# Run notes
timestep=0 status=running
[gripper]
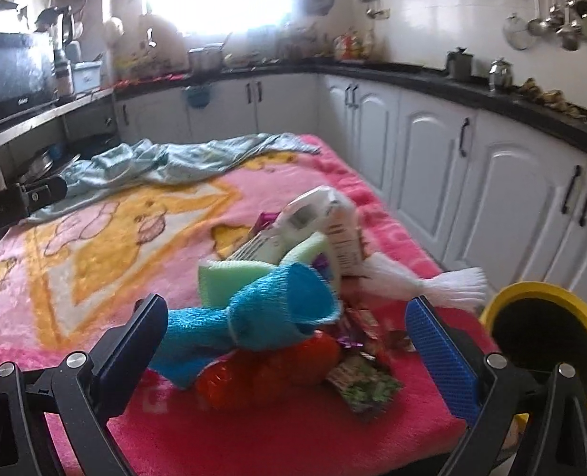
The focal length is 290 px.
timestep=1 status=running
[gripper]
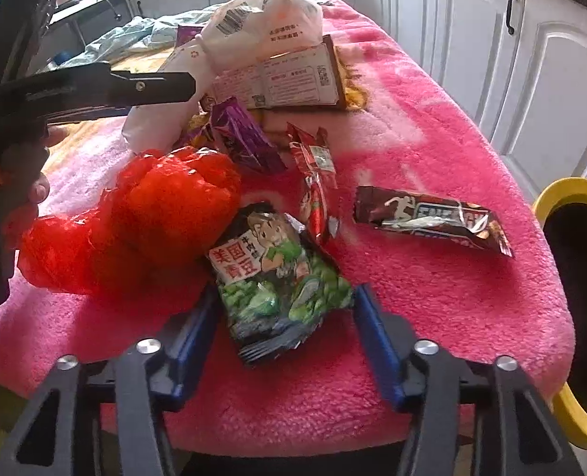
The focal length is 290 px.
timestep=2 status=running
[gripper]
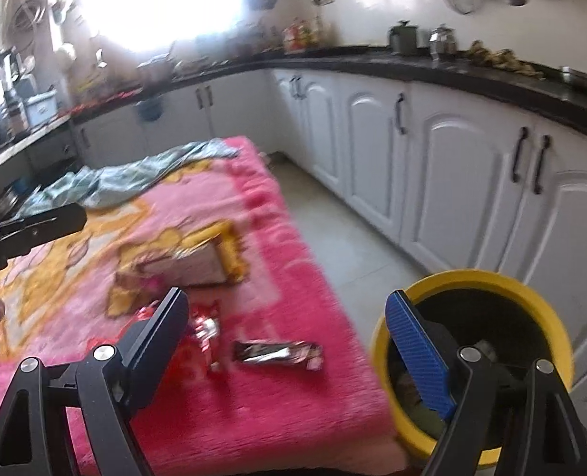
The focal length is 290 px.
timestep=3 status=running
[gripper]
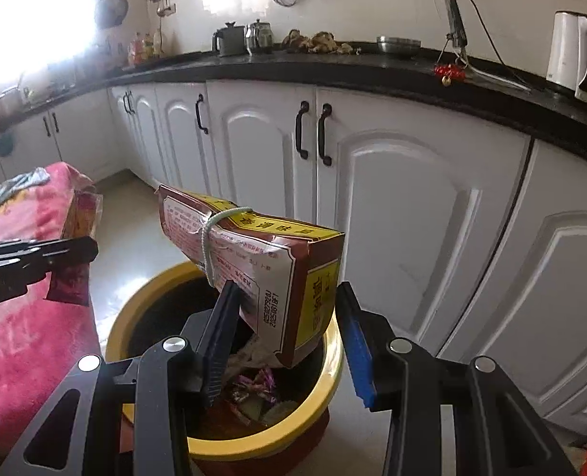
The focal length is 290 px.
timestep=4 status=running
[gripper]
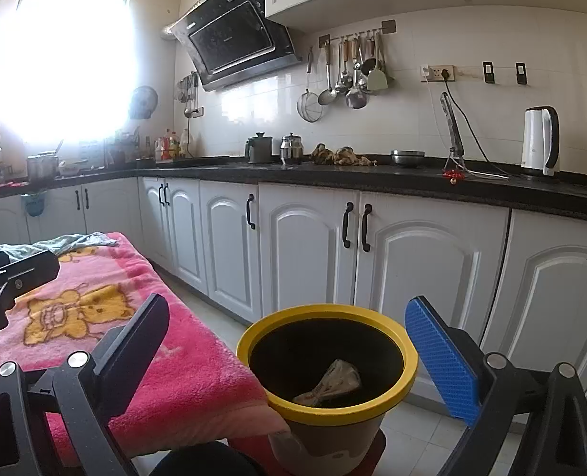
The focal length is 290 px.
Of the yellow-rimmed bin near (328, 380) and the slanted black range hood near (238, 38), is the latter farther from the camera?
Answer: yes
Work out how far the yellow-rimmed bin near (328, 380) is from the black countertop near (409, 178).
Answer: 470 millimeters
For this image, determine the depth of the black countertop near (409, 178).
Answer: 628 millimeters
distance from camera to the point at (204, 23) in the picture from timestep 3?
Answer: 1321 millimeters
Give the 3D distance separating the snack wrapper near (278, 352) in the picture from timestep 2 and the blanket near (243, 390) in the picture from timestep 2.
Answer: 48 millimeters
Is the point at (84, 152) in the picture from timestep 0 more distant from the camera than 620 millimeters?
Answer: yes
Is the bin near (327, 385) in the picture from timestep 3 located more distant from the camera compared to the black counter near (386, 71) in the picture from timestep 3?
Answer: no
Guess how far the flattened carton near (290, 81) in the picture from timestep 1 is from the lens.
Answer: 193 millimeters
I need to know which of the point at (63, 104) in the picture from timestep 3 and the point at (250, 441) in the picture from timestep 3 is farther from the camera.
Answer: the point at (63, 104) in the picture from timestep 3
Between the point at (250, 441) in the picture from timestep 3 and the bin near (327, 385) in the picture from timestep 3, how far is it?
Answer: 89 millimeters
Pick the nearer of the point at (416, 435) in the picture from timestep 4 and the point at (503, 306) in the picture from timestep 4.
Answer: the point at (503, 306) in the picture from timestep 4
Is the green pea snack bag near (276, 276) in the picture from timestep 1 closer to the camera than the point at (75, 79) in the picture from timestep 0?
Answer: yes
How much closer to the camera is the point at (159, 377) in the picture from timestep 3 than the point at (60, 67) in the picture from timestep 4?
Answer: 1370 millimeters
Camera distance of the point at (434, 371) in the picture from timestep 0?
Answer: 85 millimeters
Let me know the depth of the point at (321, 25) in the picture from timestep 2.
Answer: 1682 millimeters
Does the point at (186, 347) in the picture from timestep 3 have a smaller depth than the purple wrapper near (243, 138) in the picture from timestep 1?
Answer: yes
